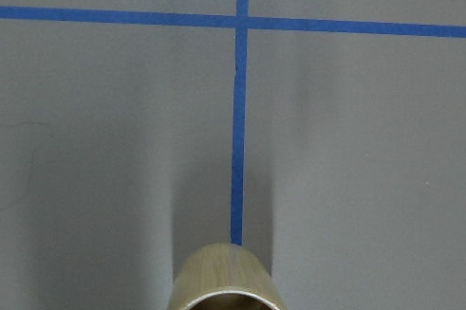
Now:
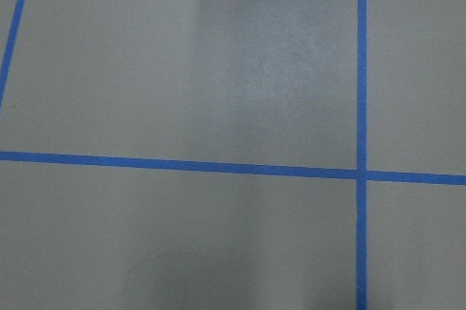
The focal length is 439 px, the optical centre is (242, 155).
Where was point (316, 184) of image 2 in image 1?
[186, 34]
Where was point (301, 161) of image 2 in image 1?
[167, 6]
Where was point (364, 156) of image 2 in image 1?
[246, 1]
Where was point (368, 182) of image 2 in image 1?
[249, 31]
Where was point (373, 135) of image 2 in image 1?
out of view
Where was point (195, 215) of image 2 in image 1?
[37, 76]
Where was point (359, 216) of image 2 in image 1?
[237, 72]
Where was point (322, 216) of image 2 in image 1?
[193, 73]
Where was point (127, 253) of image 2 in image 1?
out of view
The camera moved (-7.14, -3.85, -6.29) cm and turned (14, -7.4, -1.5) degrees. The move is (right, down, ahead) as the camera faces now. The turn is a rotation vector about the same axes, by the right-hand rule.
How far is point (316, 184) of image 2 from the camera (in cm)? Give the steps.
In image 1: (186, 34)
Lens distortion: small
Corrected for the turn = (186, 34) rotated by (-14, 7.4, 1.5) degrees = (246, 144)
Disparity in x = 246 - 316 = -70 px
Pixels from centre = 246 - 242 = 4 px
Depth = (focal length × move right - pixels from centre × move ahead) / disparity = (439 × (-7.14) - 4 × (-6.29)) / (-70) = (-3134.46 - (-25.16)) / (-70) = -3109.3 / (-70) = 44.4 cm
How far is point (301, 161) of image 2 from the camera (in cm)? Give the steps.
In image 1: (167, 6)
Lens distortion: small
Corrected for the turn = (167, 6) rotated by (-14, 7.4, 1.5) degrees = (229, 119)
Disparity in x = 229 - 301 = -72 px
Pixels from centre = 229 - 242 = -13 px
Depth = (focal length × move right - pixels from centre × move ahead) / disparity = (439 × (-7.14) - (-13) × (-6.29)) / (-72) = (-3134.46 - 81.77) / (-72) = -3216.23 / (-72) = 44.7 cm
